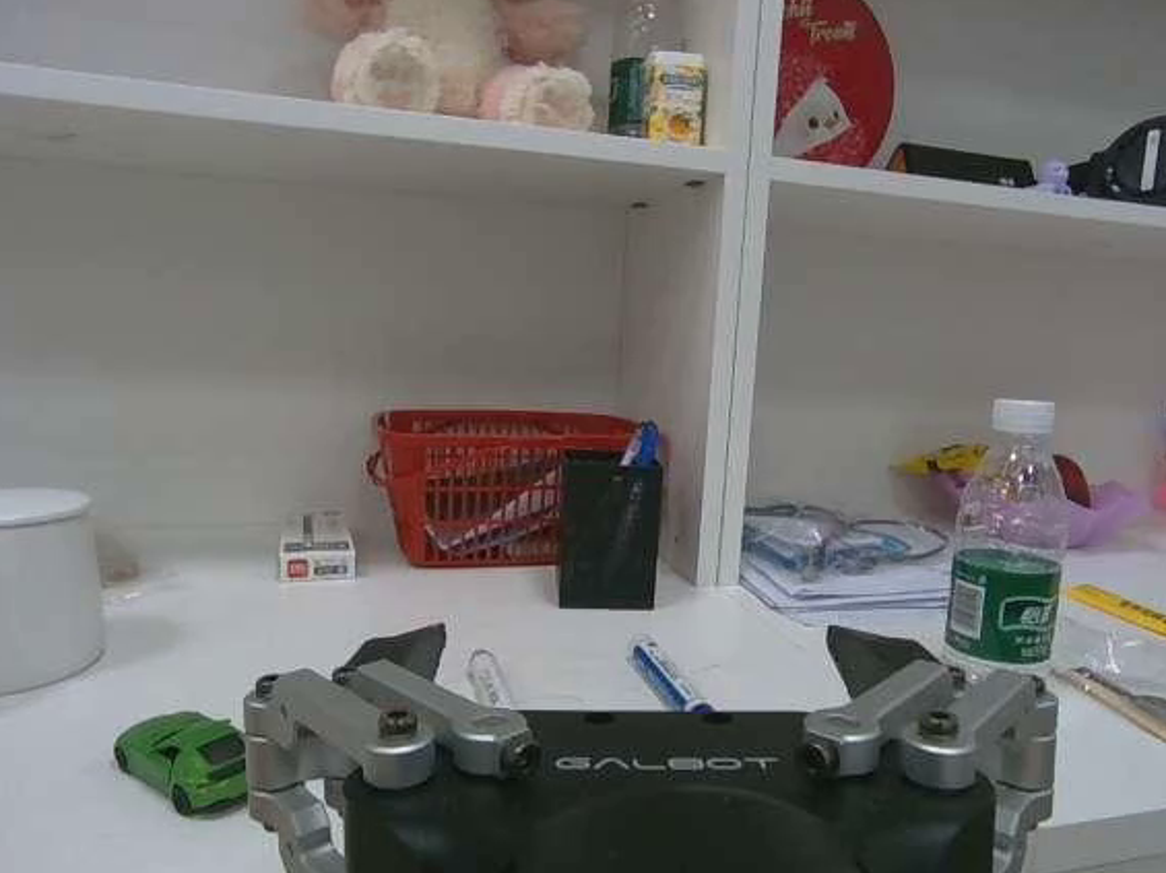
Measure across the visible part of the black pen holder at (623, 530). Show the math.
Actual span ≈ 7.1 cm
Opposite edges: (563, 529), (659, 531)
Span in pixels = sqrt((659 - 563)^2 + (531 - 529)^2) = 96 px
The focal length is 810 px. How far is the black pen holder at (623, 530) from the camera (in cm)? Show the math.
Distance from the camera = focal length * actual span / span in pixels = 810 * 7.1 / 96 = 59.9 cm
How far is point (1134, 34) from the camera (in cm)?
96.9
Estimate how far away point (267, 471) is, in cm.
77.7
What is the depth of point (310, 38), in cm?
72.4
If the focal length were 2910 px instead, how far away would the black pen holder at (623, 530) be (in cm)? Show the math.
Distance from the camera = focal length * actual span / span in pixels = 2910 * 7.1 / 96 = 215.2 cm
